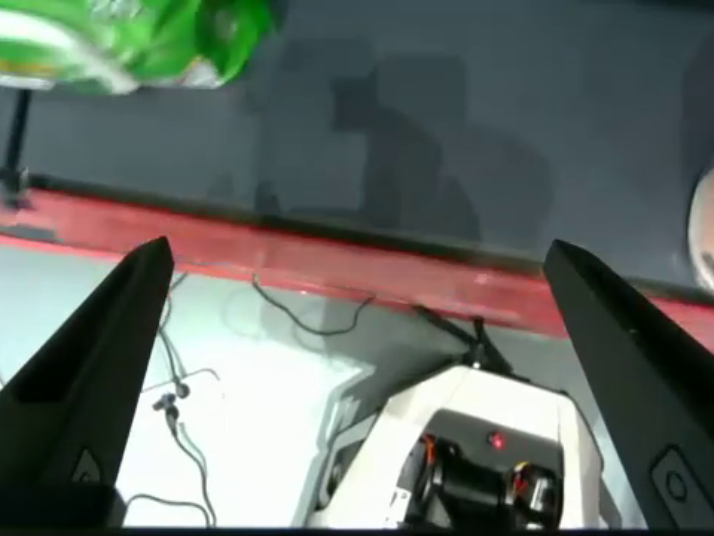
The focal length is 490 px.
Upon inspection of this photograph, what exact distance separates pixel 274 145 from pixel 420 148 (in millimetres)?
69

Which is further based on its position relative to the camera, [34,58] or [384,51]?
[384,51]

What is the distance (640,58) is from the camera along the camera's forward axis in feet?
0.791

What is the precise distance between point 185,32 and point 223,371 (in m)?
0.969

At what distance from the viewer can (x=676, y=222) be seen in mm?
240

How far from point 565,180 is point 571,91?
0.043 meters

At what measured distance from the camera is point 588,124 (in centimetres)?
23.9

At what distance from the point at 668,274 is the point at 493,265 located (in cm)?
8.2

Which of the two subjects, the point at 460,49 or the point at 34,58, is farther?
the point at 460,49

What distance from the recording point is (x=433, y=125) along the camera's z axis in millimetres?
235

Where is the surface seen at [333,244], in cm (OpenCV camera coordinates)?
(-1.1, -1.1, 23.5)

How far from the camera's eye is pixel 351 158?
0.760ft

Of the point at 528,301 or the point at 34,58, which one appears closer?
the point at 34,58

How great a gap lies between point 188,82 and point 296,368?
0.903 m

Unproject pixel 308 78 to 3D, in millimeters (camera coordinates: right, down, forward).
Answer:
(-23, -90, 232)

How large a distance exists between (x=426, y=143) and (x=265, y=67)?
0.277 ft

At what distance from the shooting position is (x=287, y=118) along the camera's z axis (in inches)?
9.07

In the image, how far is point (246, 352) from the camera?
3.455 feet

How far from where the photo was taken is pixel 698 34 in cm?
24.3

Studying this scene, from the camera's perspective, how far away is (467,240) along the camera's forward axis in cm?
23.3

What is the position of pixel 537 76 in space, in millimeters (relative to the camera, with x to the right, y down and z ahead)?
(85, -90, 238)
